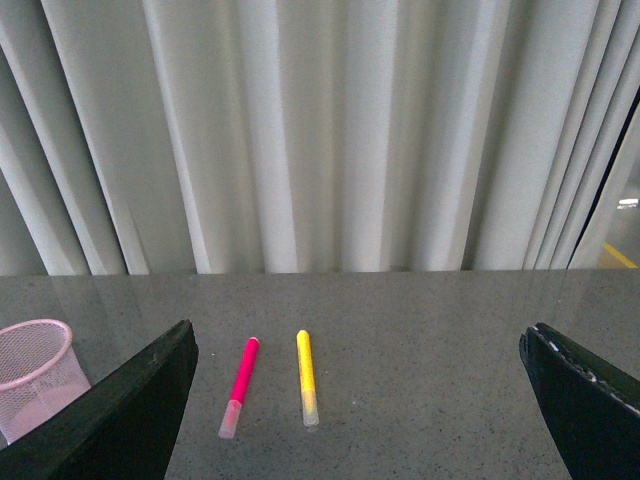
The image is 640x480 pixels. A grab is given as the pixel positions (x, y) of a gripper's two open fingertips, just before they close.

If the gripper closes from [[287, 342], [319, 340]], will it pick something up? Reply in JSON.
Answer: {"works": false, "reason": "off_balance"}

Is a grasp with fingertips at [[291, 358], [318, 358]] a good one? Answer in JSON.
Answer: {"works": true}

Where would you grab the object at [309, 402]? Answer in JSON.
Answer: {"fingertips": [[291, 374], [321, 371]]}

